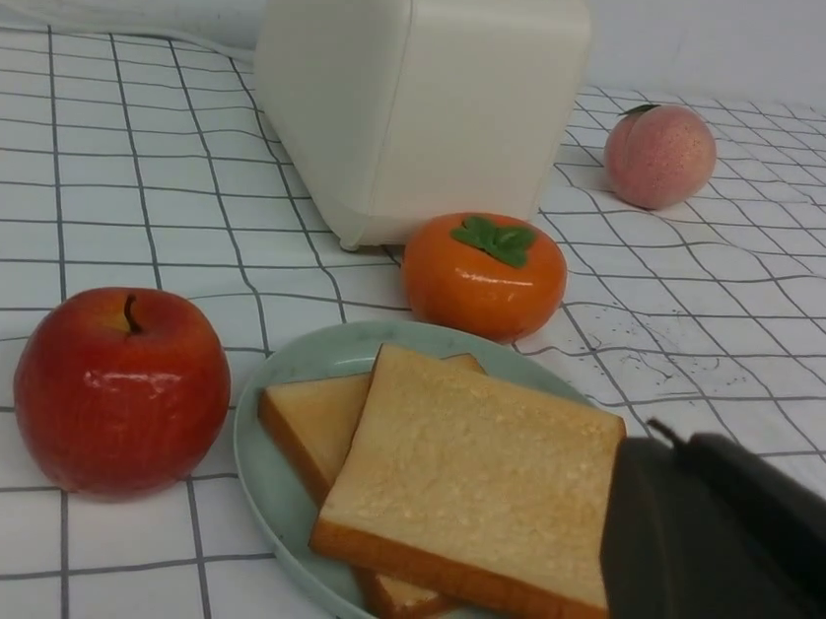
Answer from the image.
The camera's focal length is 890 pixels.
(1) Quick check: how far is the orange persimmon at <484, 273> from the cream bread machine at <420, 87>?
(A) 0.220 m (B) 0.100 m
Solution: B
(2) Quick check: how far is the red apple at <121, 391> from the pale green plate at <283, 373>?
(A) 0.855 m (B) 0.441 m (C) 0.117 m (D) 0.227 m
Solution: C
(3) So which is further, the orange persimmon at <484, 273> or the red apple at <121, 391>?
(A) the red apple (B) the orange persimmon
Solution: B
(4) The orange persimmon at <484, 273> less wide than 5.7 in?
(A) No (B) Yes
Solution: B
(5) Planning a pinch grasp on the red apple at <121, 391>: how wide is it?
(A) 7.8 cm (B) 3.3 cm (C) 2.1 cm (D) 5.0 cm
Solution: A
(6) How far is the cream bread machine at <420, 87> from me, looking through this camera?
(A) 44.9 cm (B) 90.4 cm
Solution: A
